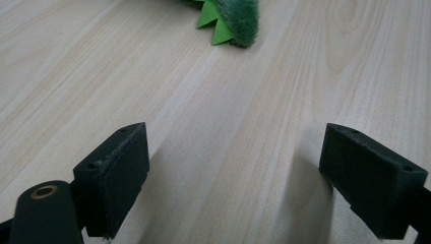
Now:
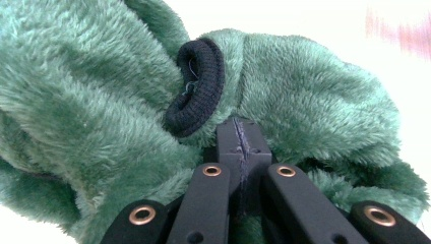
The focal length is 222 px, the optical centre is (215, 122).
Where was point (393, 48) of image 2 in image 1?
out of view
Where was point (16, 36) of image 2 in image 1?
out of view
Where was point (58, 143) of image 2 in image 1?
out of view
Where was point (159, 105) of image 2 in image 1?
out of view
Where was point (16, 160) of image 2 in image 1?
out of view
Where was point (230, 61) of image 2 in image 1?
out of view
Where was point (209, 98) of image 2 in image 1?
out of view
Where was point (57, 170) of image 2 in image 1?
out of view
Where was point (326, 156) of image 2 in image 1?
out of view
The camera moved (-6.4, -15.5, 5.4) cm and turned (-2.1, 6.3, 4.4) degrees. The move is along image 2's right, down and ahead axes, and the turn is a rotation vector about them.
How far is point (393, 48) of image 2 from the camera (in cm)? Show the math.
In image 1: out of view, so can't triangulate
Estimated depth ≈ 16.9 cm
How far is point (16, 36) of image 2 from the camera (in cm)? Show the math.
In image 1: out of view, so can't triangulate
Estimated depth ≈ 6.1 cm
